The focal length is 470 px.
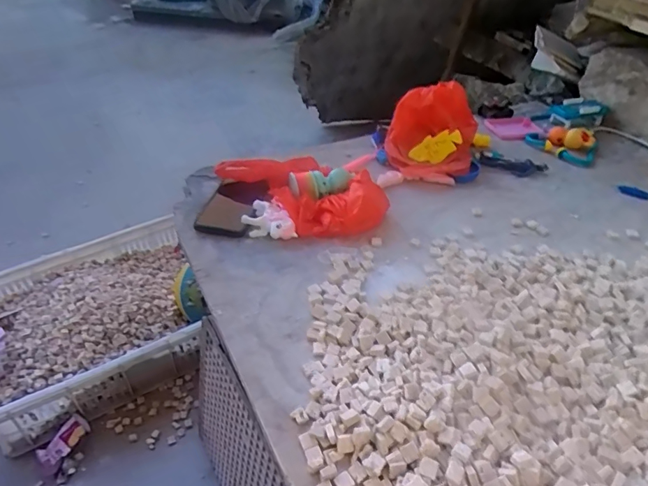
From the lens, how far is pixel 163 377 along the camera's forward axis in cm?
109.4

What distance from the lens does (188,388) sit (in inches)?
44.11

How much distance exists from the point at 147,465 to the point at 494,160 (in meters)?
0.94

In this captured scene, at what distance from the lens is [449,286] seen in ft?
2.12

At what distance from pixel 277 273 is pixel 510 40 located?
1100 mm

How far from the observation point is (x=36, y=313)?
1.09 metres

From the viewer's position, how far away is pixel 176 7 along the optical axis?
2237 mm

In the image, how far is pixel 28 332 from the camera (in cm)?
105.5

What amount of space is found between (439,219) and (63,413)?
85.8cm

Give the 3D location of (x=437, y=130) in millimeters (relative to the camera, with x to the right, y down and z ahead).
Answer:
(210, -208, 863)

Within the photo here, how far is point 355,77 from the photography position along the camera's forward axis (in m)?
1.65

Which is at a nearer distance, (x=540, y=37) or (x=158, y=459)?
(x=158, y=459)

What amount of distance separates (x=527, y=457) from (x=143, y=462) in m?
0.83

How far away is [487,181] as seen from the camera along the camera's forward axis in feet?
2.85

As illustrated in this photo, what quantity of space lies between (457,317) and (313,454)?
0.776 feet

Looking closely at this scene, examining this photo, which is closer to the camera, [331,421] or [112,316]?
[331,421]

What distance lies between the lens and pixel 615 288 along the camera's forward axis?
24.49 inches

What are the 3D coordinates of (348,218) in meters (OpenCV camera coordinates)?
(0.036, -0.036, 0.704)

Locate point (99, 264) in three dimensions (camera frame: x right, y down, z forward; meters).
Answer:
(-0.585, 0.055, 1.217)

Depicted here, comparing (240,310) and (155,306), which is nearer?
(240,310)

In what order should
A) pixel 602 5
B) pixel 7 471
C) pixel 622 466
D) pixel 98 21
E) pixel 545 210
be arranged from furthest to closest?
pixel 98 21, pixel 602 5, pixel 7 471, pixel 545 210, pixel 622 466

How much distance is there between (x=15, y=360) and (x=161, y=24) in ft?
5.68

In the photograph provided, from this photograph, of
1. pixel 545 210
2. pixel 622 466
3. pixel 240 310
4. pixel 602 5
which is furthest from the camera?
pixel 602 5
